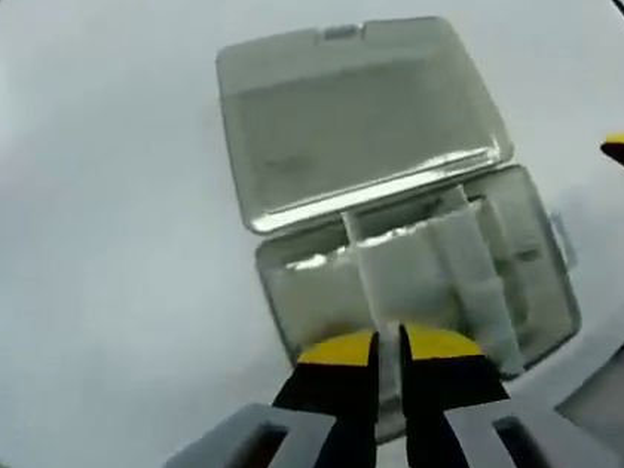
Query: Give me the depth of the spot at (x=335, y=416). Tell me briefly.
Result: Somewhere near 6.4 centimeters.
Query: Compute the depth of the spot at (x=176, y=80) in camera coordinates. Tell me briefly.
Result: About 21.8 centimeters.
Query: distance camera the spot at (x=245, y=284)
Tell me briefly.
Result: 19.2 centimeters, roughly.
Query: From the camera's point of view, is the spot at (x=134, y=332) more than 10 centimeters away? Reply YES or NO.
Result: YES
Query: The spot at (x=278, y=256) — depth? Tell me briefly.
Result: Its depth is about 15.6 centimeters.
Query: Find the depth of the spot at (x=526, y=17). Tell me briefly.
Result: The camera is 23.0 centimeters from the spot at (x=526, y=17).
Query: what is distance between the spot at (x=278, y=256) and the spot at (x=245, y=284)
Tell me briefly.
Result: Approximately 4.9 centimeters.
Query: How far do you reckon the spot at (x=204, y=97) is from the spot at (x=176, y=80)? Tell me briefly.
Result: Close to 3.6 centimeters.
